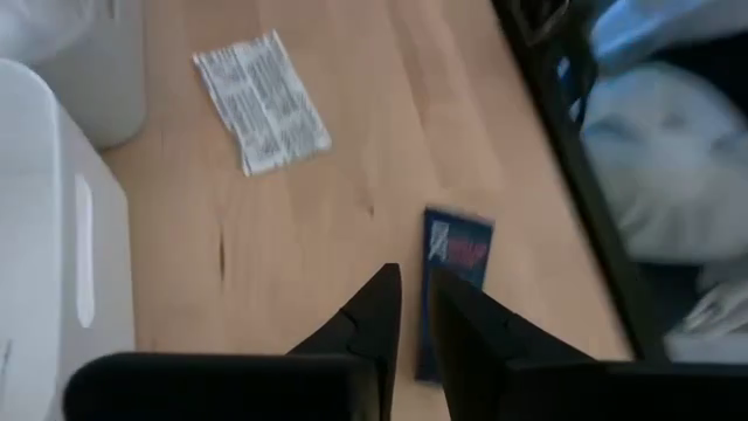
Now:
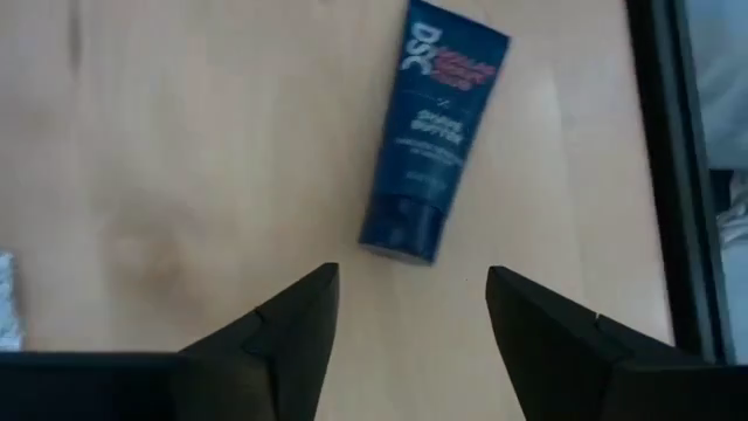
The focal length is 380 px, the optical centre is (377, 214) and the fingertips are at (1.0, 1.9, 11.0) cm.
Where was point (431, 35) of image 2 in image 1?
[443, 233]
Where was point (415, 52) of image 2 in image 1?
[435, 246]
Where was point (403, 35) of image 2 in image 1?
[425, 236]
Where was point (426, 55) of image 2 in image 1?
[441, 247]
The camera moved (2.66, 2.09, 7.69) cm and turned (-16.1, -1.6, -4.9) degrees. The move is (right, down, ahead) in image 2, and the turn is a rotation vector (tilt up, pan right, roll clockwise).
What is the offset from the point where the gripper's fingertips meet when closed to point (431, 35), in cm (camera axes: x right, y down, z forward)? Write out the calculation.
Same point in image 1: (443, 233)
Lens distortion: small
Without the rotation = (443, 233) rotated by (16.1, 1.6, 4.9) degrees = (459, 131)
Shift in y = 131 - 35 = 96 px
Pixels from centre = 131 - 214 = -83 px
Depth = (focal length * move down - pixels from centre * move ahead) / shift = (380 * 2.09 - (-83) * 7.69) / 96 = (794.2 - (-638.27)) / 96 = 1432.47 / 96 = 14.9 cm
Right of the camera = (x - centre x) * depth / focal length = (431 - 377) * 14.9 / 380 = 2.1 cm
Down from the camera = (y - centre y) * depth / focal length = (35 - 214) * 14.9 / 380 = -7.0 cm
From the fingertips = (right, down, depth) - fingertips = (2.1, -7.0, 14.9) - (1.0, 1.9, 11.0) = (1.1, -8.9, 3.9) cm
If I closed now, would that point be between the fingertips? no
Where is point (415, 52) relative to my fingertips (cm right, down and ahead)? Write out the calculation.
Same point in image 1: (435, 246)
Lens distortion: small
Without the rotation = (435, 246) rotated by (16.1, 1.6, 4.9) degrees = (449, 144)
Shift in y = 144 - 52 = 92 px
Pixels from centre = 144 - 214 = -70 px
Depth = (focal length * move down - pixels from centre * move ahead) / shift = (380 * 2.09 - (-70) * 7.69) / 92 = (794.2 - (-538.3)) / 92 = 1332.5 / 92 = 14.5 cm
Right of the camera = (x - centre x) * depth / focal length = (415 - 377) * 14.5 / 380 = 1.4 cm
Down from the camera = (y - centre y) * depth / focal length = (52 - 214) * 14.5 / 380 = -6.2 cm
From the fingertips = (right, down, depth) - fingertips = (1.4, -6.2, 14.5) - (1.0, 1.9, 11.0) = (0.4, -8.1, 3.5) cm
If I closed now, would that point be between the fingertips? no
